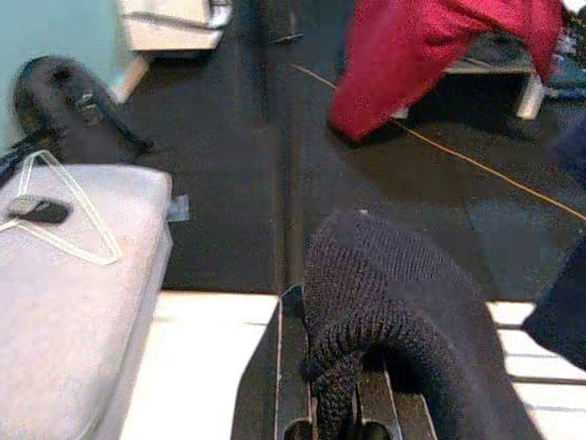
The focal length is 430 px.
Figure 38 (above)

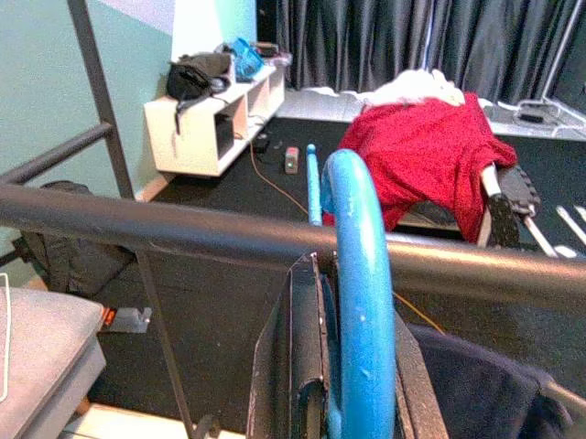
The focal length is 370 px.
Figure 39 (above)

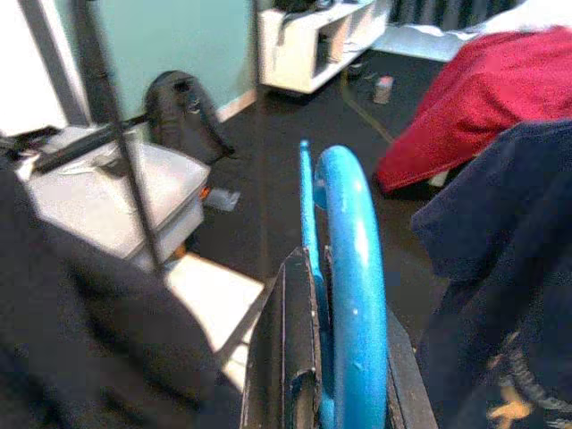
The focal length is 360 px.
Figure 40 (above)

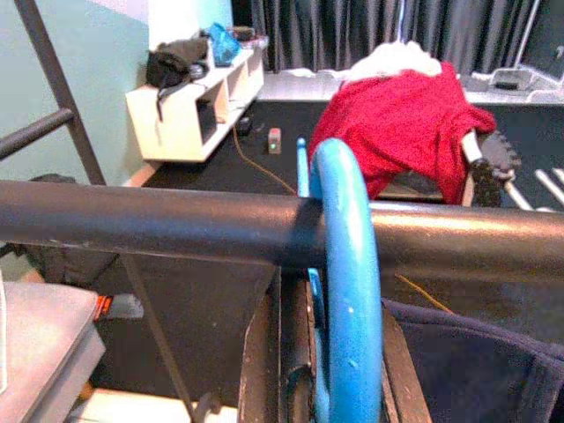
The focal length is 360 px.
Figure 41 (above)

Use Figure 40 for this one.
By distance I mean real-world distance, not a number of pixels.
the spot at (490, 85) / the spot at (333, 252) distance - 54.8 inches
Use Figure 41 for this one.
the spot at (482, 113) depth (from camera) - 50.6 inches
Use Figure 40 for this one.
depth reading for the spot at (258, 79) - 26.9 inches
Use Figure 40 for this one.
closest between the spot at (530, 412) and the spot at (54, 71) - the spot at (530, 412)
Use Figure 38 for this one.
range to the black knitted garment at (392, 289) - 3.0 inches
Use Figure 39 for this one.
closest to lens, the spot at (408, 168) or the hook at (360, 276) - the hook at (360, 276)
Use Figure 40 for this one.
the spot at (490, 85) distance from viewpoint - 47.4 inches
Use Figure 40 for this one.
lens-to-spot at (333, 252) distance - 2.5 inches
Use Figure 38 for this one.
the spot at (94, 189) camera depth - 32.2 inches
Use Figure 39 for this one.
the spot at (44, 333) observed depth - 31.2 inches
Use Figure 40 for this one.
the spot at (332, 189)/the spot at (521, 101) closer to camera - the spot at (332, 189)
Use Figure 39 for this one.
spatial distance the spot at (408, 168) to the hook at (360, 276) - 49.5 inches
